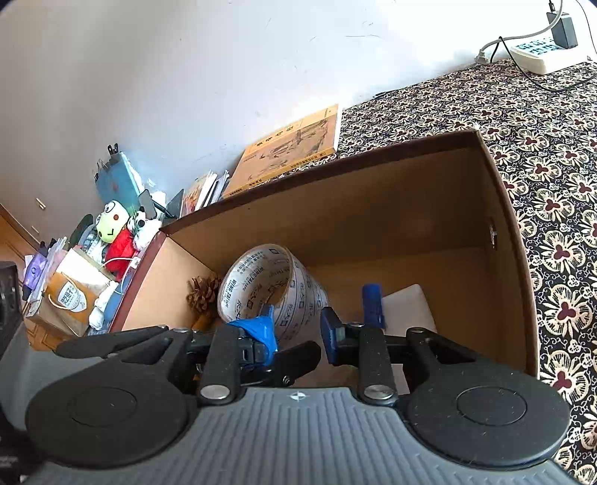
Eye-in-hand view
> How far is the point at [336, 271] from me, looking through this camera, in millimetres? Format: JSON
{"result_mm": 256}
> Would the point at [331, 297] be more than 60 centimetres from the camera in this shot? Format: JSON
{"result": false}
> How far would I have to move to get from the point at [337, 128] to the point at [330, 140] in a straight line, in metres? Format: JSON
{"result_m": 0.041}
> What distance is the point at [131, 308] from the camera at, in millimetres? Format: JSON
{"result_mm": 250}
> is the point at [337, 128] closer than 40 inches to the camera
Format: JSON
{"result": true}
